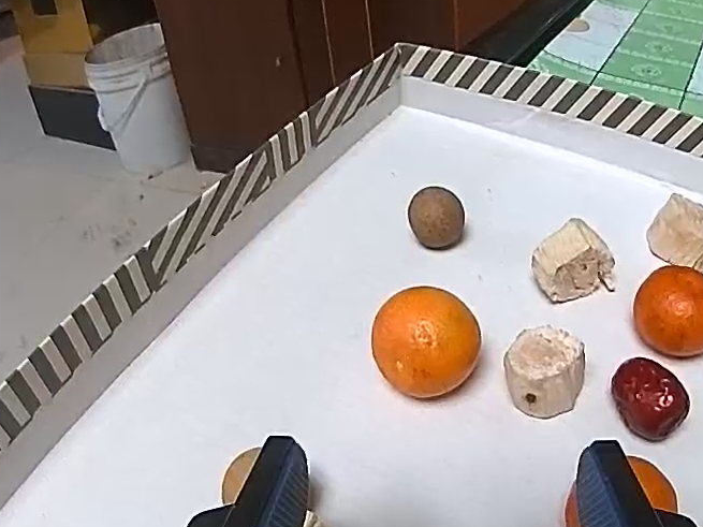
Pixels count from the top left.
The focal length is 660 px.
What's the straight distance from the beige chunk @ [569, 263] over to the white bucket @ [128, 70] in centimeters? Answer: They're about 173cm apart.
Tell me the width of the beige chunk @ [569, 263] in the real world. Report lengths in centimeters. Answer: Looks like 3cm.
Which is nearest the camera out of the beige chunk @ [569, 263] and the white bucket? Answer: That's the beige chunk.
